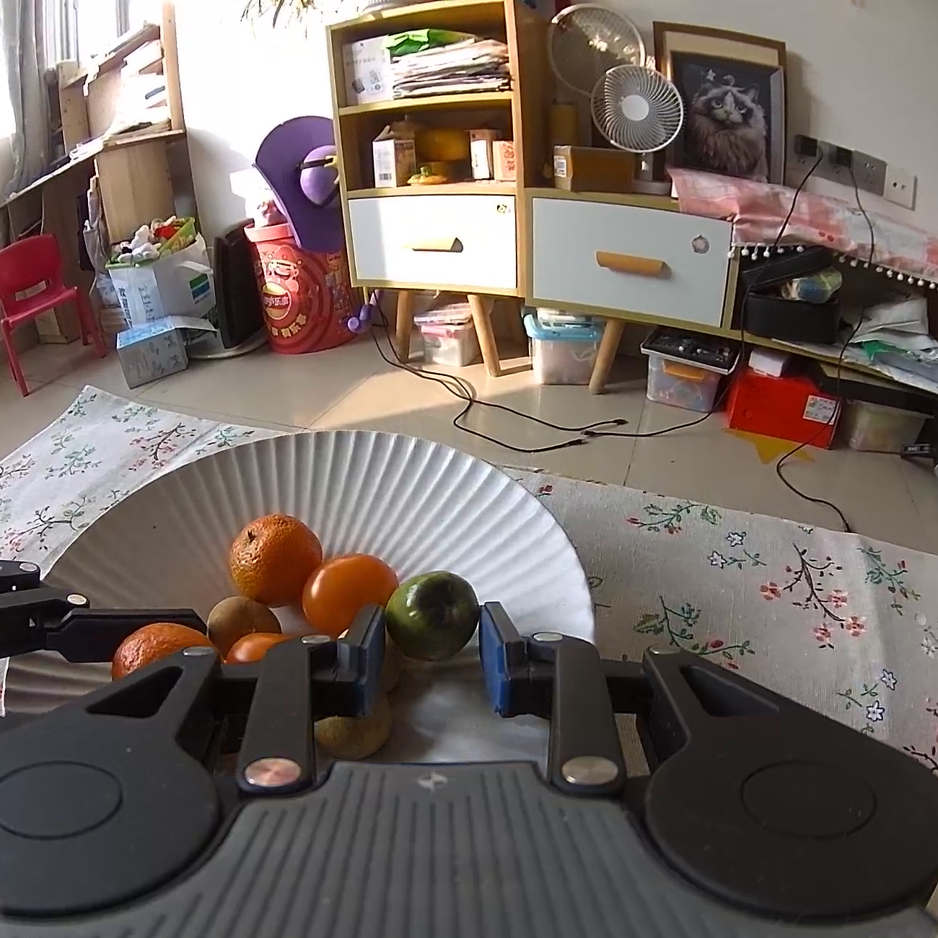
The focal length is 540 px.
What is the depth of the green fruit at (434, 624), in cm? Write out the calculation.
Physical size ≈ 2.4 cm
Edges: (422, 574), (443, 659)
Apparent size = √((443 - 422)² + (659 - 574)²) = 88 px
Depth = focal length · physical size / apparent size = 540 · 2.4 / 88 = 14.7 cm
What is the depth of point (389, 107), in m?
0.821
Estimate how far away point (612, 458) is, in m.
0.857
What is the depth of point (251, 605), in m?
0.165
